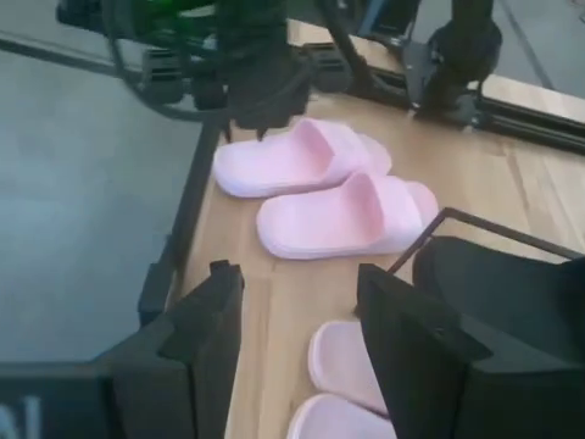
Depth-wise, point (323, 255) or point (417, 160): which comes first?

Point (323, 255), I think.

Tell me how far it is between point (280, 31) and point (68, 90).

About 65 in, straight-line.

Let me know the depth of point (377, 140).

Estimated at 25 in.

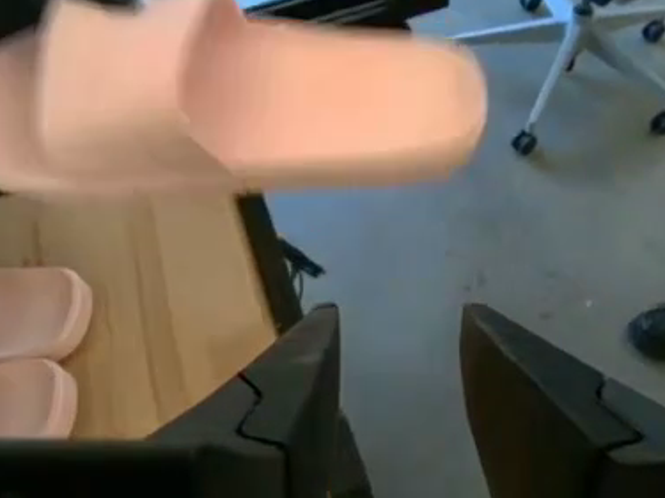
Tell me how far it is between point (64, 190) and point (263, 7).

About 17 in, straight-line.

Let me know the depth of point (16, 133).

Estimated at 10 in.

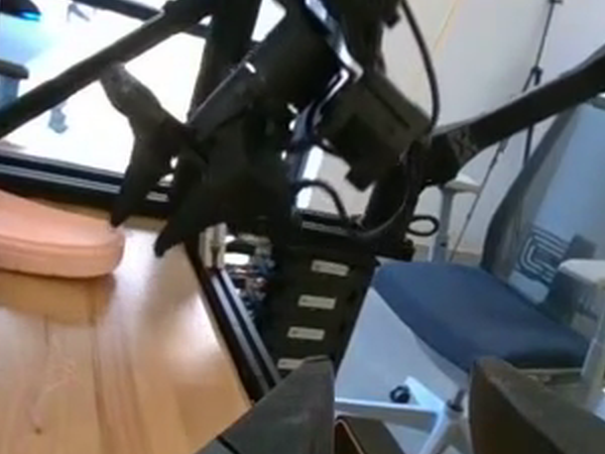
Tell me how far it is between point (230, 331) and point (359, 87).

About 8 in, straight-line.

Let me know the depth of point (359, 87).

Estimated at 19 in.

